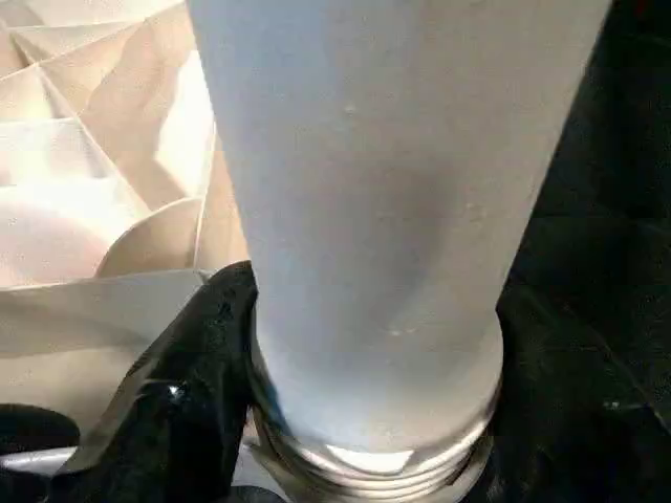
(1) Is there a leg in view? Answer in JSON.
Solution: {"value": true}
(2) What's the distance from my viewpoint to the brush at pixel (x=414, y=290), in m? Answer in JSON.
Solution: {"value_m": null}
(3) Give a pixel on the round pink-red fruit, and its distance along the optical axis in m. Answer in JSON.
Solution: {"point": null, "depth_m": null}
